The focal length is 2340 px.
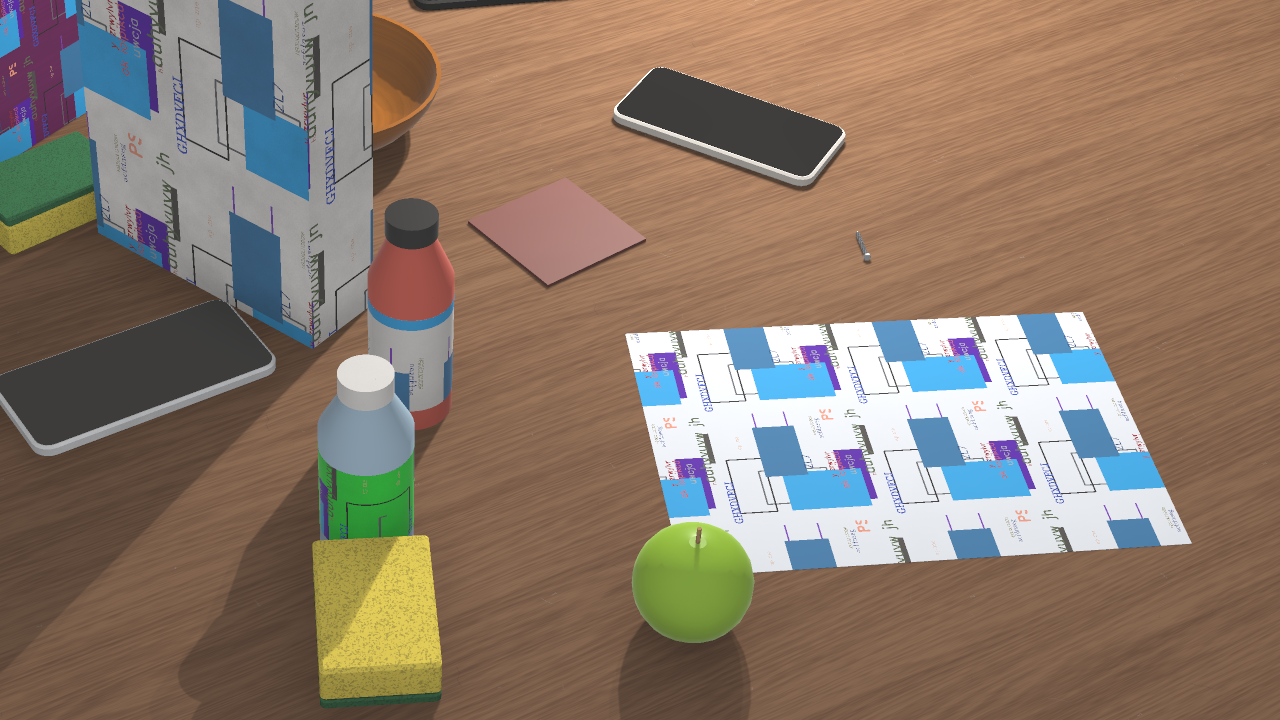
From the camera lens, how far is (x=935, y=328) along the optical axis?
147.6 cm

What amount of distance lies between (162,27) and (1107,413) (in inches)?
23.89

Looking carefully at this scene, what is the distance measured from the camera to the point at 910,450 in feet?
4.550

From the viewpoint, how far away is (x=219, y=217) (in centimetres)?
140.4

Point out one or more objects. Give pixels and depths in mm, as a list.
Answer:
- phone [133,377]: 1375 mm
- sponge [376,622]: 1213 mm

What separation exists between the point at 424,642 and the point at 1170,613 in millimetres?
416

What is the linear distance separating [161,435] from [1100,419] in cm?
56.0

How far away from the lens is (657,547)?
1.233 meters

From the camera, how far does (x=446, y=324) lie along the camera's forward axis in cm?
133.3

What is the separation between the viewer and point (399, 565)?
49.03 inches

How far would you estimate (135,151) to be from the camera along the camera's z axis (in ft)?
4.659

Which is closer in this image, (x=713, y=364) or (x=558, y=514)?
(x=558, y=514)

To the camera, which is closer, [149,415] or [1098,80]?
[149,415]

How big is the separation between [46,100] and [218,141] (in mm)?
236

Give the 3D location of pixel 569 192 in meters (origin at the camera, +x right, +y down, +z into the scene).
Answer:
(-0.047, -0.111, 1.555)

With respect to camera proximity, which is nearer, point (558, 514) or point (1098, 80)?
point (558, 514)

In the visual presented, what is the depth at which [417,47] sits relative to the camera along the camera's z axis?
160.9 centimetres

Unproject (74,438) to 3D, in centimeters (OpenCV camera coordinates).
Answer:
(-32.2, 4.5, 133.3)
